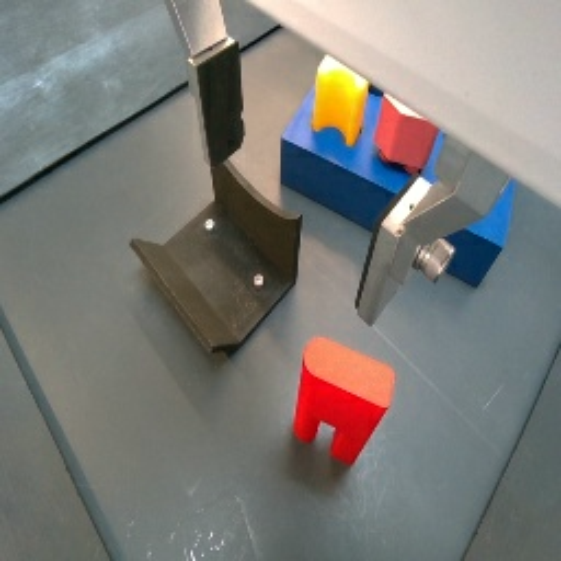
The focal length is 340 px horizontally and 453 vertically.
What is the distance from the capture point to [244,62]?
515 millimetres

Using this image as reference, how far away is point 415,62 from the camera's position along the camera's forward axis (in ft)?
0.214

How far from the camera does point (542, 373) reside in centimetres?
30.4

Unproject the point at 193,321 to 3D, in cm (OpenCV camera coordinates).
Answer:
(-6.6, 2.5, 28.2)

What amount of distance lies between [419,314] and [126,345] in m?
0.278

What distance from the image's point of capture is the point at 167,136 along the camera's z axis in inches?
17.28

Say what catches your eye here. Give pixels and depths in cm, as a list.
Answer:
- red block (349, 384): 19.2 cm

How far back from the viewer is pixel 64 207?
38.6 cm

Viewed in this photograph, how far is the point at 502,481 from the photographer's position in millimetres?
258

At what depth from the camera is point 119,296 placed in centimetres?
33.5

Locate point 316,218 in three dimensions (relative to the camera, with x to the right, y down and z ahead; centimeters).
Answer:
(4.7, -5.2, 38.2)

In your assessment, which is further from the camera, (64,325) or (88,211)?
(88,211)

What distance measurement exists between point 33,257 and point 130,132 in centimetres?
16.7

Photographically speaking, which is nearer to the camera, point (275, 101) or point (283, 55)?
point (275, 101)

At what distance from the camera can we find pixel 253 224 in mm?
339

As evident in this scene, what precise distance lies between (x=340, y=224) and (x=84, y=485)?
298 mm

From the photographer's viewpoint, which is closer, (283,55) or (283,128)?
(283,128)

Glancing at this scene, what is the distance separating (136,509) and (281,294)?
17.9 centimetres
